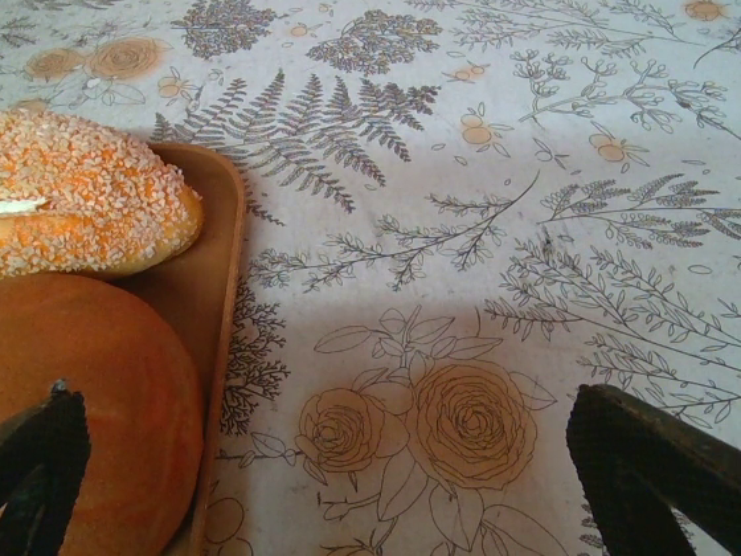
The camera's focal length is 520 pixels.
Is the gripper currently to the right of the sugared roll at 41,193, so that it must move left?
yes

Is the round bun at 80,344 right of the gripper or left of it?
left

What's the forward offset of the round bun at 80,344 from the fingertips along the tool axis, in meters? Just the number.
0.032

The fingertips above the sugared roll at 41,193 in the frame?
no

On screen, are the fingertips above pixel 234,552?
yes

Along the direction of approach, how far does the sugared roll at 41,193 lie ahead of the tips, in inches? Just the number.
3.0

